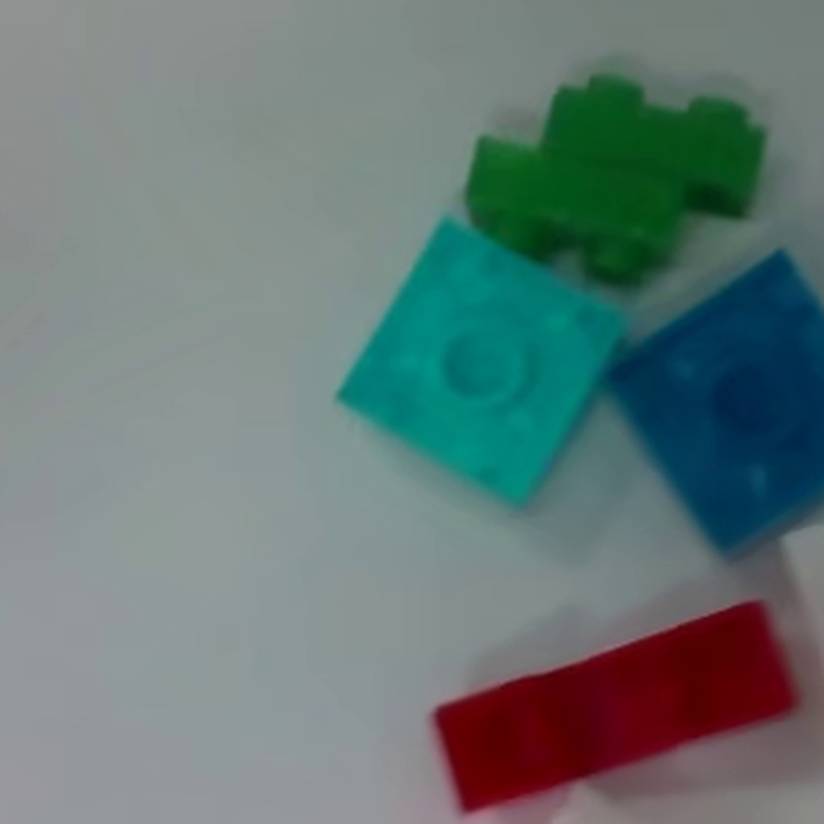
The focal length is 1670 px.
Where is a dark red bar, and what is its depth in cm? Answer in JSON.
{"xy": [537, 734], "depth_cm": 23.3}
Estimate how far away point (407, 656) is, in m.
0.247
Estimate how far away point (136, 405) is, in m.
0.259
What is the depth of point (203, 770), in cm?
24.8
